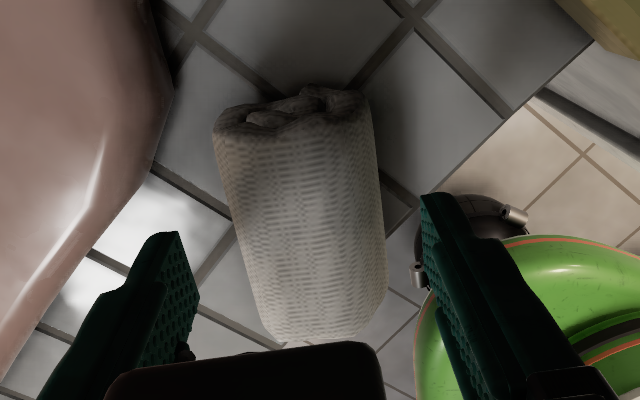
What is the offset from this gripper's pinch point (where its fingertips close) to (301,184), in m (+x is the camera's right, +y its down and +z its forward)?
(-0.001, -0.021, -0.008)

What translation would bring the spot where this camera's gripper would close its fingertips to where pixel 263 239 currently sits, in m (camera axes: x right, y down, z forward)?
(-0.014, -0.003, 0.003)

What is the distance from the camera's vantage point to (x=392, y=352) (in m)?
1.001

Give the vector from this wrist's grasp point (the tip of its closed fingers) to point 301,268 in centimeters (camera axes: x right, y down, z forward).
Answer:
(-0.1, 0.8, 0.7)

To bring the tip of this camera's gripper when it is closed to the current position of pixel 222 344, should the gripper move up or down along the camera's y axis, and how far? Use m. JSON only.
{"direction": "down", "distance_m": 0.059}

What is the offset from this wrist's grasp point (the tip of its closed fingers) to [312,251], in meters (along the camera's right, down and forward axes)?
(0.003, 0.001, 0.003)

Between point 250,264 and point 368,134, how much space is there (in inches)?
2.44

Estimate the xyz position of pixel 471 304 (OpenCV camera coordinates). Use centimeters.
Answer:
(3.3, 2.3, 10.3)

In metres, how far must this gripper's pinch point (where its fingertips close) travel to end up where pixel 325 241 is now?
0.007

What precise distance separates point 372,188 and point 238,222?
49mm

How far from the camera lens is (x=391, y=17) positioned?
0.177 metres

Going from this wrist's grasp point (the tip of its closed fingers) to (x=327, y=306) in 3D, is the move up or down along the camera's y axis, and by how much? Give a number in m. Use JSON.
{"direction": "down", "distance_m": 0.022}

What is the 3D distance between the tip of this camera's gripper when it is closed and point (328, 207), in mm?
16

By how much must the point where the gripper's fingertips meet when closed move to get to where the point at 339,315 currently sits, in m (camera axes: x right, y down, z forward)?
(0.012, 0.026, 0.017)

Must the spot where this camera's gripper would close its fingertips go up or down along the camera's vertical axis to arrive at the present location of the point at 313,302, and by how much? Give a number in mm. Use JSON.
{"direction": "down", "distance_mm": 21}

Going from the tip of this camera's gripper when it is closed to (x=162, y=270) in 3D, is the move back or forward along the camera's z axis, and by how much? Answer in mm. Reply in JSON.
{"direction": "back", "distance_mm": 22}

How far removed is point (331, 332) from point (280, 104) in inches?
3.38

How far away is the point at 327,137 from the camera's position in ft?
0.475

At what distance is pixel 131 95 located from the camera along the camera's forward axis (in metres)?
0.167

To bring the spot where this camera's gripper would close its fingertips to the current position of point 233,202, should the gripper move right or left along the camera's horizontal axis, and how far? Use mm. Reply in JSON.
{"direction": "left", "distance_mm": 24}
